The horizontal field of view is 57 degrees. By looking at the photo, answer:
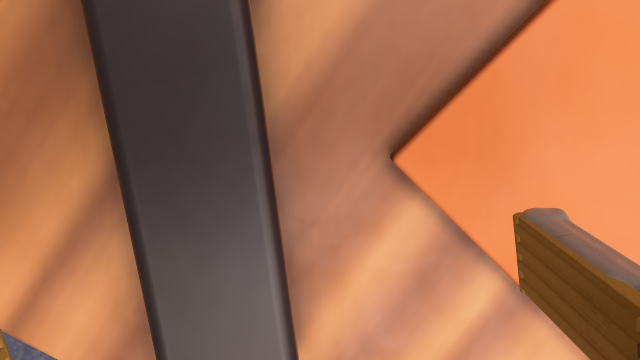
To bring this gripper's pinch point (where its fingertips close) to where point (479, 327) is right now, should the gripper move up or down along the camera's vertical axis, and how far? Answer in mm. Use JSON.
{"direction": "down", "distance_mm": 23}

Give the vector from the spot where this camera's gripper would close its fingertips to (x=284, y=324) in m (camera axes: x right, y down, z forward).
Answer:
(0.003, 0.015, 0.037)

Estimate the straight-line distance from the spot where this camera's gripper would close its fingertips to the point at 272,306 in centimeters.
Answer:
3.6

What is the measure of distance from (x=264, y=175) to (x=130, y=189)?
0.043m

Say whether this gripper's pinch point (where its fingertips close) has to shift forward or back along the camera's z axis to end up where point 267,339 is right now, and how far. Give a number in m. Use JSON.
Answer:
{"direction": "forward", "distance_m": 0.038}

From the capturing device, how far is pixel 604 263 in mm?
129

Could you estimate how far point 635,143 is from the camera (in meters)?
0.208

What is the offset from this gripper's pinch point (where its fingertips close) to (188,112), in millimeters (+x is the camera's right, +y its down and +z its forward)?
(-26, -56, 15)

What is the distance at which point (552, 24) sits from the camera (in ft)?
0.640

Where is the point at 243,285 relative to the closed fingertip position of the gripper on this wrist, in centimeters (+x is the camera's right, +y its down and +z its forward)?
(-1.1, 0.1, 3.2)

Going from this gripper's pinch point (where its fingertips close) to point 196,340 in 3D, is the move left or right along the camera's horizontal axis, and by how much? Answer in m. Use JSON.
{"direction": "left", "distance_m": 0.027}

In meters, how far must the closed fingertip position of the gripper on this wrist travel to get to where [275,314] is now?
0.037

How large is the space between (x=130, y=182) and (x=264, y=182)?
1.66 inches

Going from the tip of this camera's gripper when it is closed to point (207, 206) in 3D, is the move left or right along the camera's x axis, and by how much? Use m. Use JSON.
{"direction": "left", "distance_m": 0.021}

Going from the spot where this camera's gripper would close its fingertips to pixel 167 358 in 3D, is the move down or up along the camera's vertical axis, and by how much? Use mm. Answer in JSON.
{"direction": "down", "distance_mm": 27}

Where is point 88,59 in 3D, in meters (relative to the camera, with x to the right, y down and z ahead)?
(-0.076, -0.039, 0.194)

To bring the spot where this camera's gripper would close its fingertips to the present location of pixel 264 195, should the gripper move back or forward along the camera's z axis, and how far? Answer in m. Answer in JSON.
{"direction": "forward", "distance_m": 0.025}

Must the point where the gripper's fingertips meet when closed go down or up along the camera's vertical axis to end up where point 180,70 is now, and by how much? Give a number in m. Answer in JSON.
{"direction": "up", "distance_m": 0.068}

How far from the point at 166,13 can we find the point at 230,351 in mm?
114

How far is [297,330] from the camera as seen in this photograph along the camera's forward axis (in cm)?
22.6
